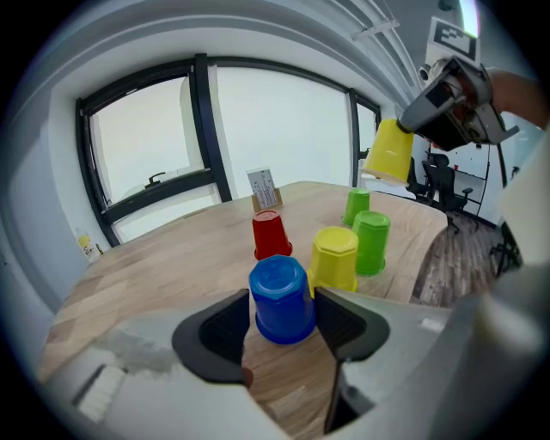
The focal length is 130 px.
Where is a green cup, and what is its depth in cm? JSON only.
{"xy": [371, 227], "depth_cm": 14.3}
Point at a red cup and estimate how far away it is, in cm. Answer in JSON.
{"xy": [270, 235], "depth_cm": 20.1}
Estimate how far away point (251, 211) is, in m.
0.452
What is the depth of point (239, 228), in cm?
35.3
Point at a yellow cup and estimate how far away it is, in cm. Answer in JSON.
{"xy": [333, 263], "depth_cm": 12.0}
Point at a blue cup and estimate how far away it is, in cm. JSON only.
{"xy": [285, 312], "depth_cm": 8.4}
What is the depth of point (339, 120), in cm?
121.2
